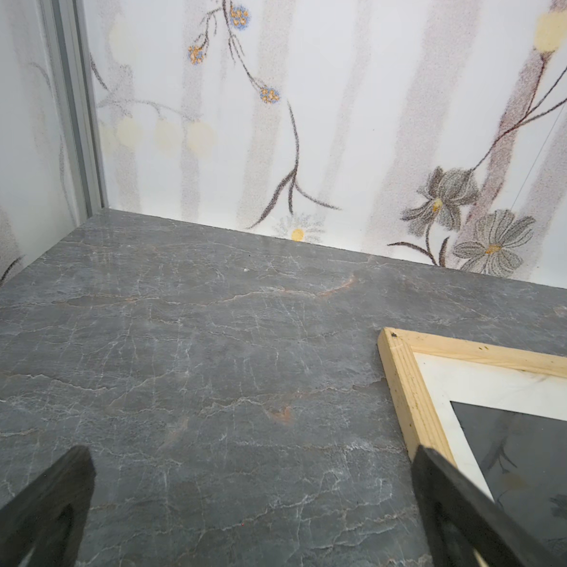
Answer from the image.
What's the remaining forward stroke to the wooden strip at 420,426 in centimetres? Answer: That'd be 9.4 centimeters.
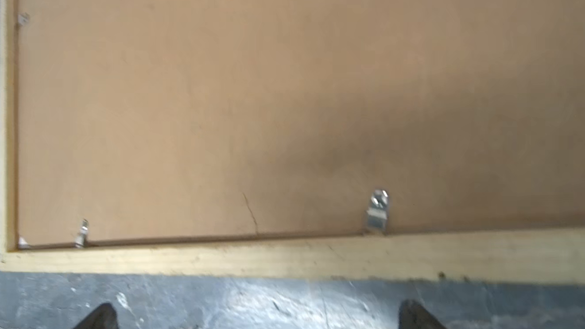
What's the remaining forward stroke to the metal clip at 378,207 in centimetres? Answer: That'd be 5.0 centimeters.
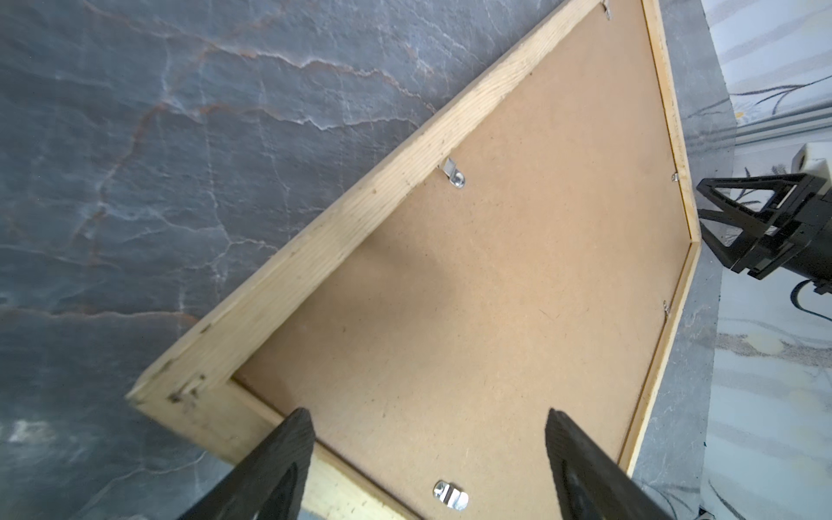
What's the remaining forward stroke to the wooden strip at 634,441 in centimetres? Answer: That'd be 11.3 centimeters.
